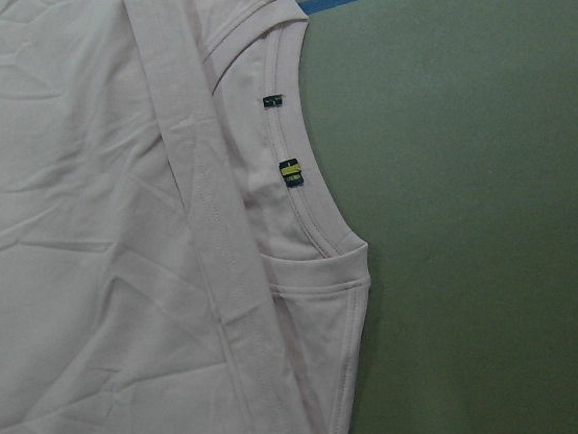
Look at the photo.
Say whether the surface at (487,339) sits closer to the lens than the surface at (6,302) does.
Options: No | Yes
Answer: Yes
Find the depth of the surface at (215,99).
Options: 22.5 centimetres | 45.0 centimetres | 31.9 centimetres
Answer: 31.9 centimetres
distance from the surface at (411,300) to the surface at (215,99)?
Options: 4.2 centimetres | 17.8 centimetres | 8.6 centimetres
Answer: 17.8 centimetres
